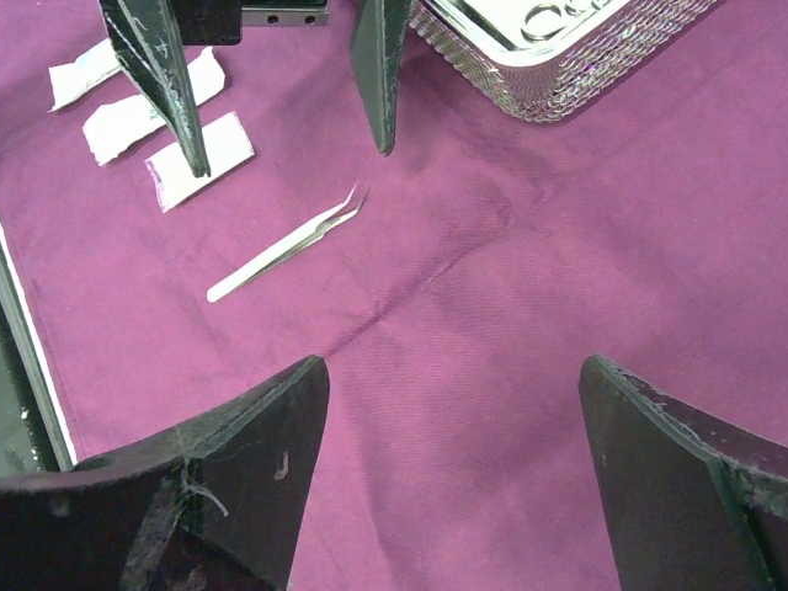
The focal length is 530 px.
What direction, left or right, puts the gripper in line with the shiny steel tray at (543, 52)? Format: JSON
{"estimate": "right"}

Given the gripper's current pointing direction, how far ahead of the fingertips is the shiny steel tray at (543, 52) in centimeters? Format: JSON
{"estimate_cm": 16.7}

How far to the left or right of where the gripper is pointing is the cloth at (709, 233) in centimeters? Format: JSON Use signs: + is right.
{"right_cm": 13.1}

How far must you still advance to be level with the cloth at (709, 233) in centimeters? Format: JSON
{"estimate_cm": 12.0}

